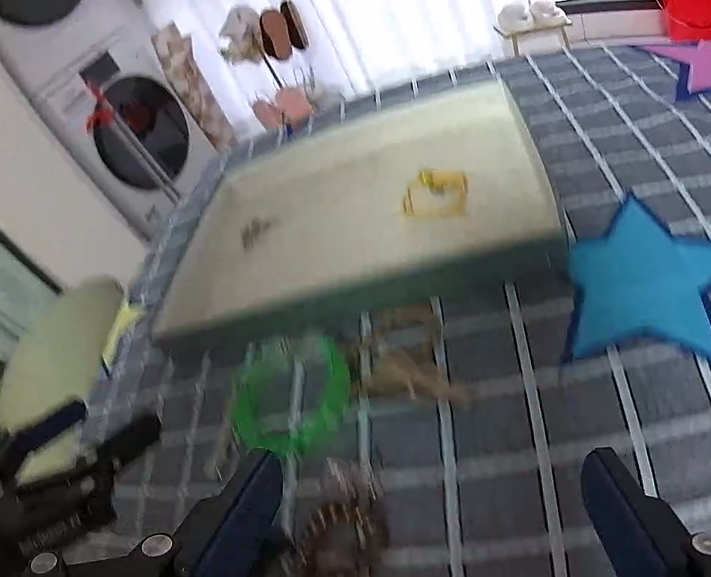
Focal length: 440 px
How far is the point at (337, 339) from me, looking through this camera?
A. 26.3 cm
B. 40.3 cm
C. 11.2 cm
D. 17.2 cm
A.

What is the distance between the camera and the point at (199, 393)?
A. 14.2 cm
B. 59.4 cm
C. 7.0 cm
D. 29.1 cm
D.

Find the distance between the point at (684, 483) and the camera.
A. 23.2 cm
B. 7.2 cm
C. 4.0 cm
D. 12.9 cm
D.

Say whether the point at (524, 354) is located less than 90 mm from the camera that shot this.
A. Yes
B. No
B.

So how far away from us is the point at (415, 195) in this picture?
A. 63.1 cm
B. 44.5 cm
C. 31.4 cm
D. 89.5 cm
C.

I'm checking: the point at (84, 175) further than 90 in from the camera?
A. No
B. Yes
A.

